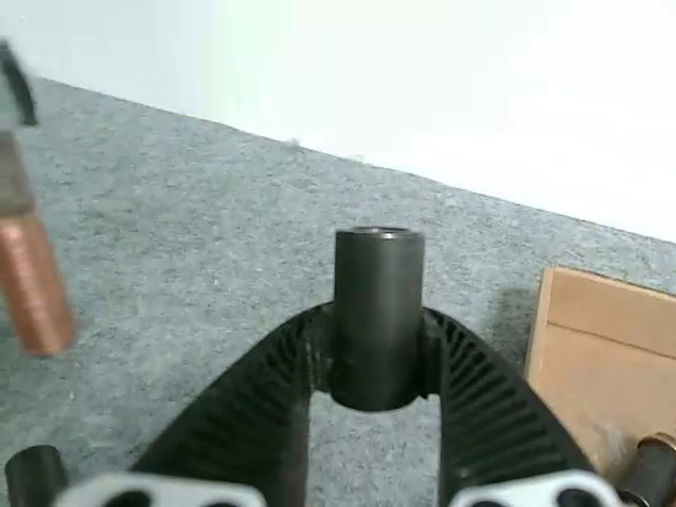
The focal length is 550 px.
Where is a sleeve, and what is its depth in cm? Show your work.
Position in the image: (378, 311)
Endpoints: (373, 412), (379, 227)
Span in the image = sqrt((379 - 373)**2 + (412 - 227)**2) = 185 px
Physical span ~ 3.8 cm
Depth = focal length * physical span / span in the image = 550 * 3.8 / 185 = 11.3 cm
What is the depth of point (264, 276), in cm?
33.9
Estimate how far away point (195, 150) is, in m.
0.48
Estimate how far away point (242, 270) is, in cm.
34.3
